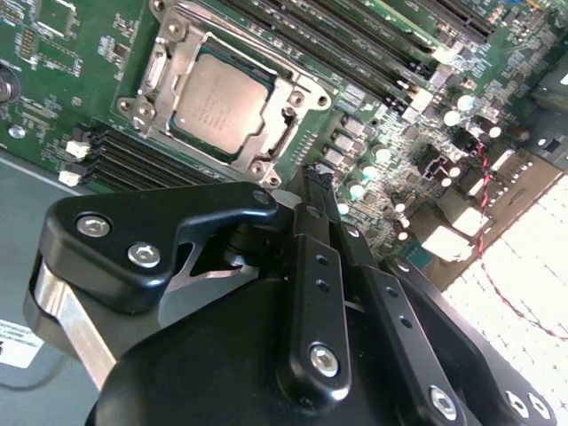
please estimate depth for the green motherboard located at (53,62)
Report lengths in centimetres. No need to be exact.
about 18cm
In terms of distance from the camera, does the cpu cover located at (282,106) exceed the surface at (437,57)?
yes
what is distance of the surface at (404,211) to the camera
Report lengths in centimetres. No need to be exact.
about 23cm
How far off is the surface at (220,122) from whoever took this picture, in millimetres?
about 191mm
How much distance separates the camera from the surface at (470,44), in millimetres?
about 176mm
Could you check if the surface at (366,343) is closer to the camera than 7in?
yes
